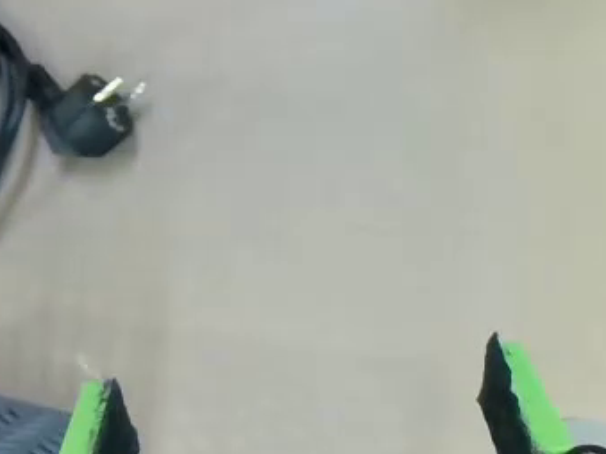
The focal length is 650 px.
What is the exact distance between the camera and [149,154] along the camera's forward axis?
0.32 metres

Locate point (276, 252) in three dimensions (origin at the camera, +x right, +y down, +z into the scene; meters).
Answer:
(-0.013, 0.013, 0.318)

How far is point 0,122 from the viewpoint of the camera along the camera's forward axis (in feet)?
0.99

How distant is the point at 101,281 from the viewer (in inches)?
12.54

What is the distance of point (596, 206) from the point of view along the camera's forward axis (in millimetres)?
316

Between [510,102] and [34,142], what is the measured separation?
247mm

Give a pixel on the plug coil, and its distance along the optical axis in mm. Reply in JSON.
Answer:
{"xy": [75, 113], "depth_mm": 288}

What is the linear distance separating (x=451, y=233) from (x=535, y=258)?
1.84 inches

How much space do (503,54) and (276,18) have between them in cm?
11.8

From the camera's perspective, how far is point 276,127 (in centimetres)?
31.7

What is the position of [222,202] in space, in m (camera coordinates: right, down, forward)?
(-0.040, -0.012, 0.318)

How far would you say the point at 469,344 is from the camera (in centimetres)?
31.8

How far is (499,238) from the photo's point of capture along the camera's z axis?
1.040 feet

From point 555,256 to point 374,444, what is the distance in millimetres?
134

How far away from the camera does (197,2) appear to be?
317 mm
